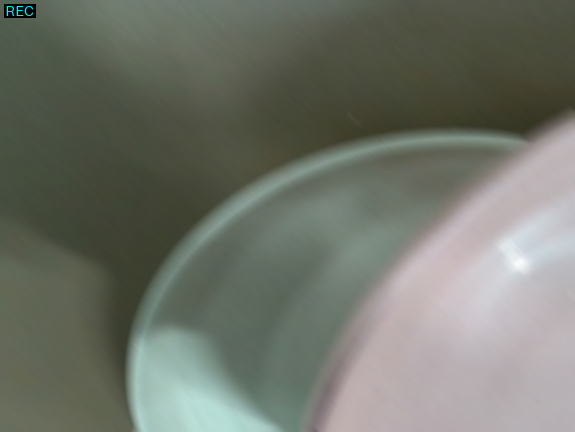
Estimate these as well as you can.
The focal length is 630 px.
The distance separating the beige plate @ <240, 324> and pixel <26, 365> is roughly 0.086 m.
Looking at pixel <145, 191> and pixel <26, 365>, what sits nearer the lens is pixel <145, 191>.
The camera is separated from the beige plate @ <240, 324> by 0.202 m.
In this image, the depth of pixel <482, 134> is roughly 0.177 m.
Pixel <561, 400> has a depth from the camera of 0.160 m.
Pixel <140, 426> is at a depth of 0.202 m.
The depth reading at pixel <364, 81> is 0.177 m.
